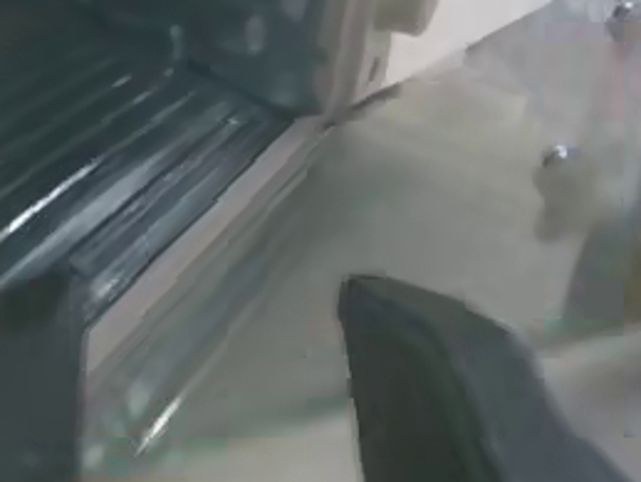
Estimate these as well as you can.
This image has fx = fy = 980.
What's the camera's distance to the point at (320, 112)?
39.8 centimeters
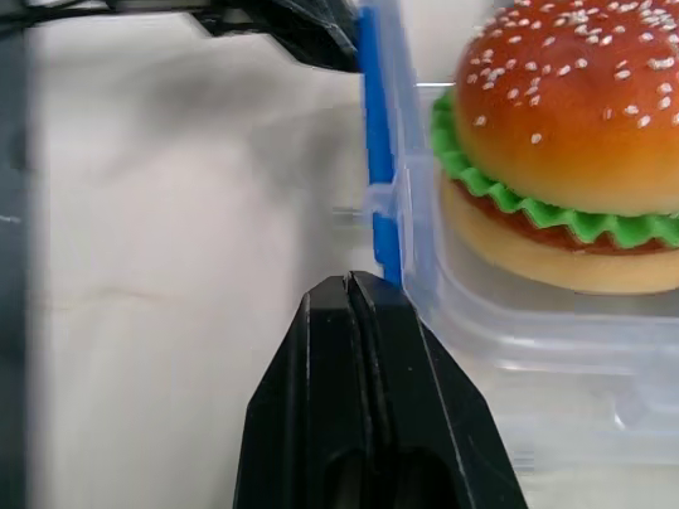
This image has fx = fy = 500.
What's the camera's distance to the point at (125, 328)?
19.5 centimeters
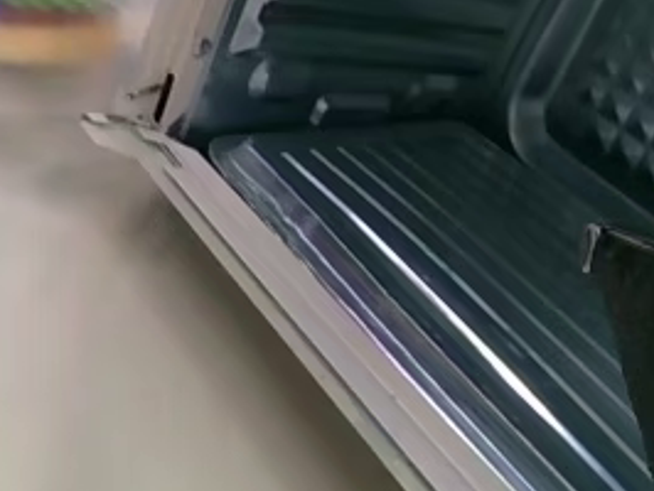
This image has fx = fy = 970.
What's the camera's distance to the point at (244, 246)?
28.7 centimeters
